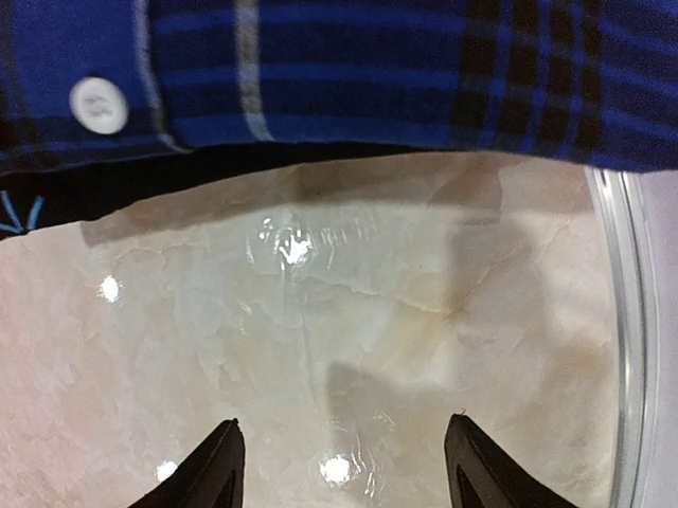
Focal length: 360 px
Work out whether point x=611, y=343 or point x=232, y=107 is the more distant one.
Answer: point x=611, y=343
As seen in the photo, which lies farther from the camera: point x=509, y=298 or point x=468, y=130?
Answer: point x=509, y=298
What's the depth to point x=110, y=282?
Answer: 6.9 inches
Find the real distance, not the image one, between point x=418, y=173 and point x=509, y=298.
Answer: 2.8 inches
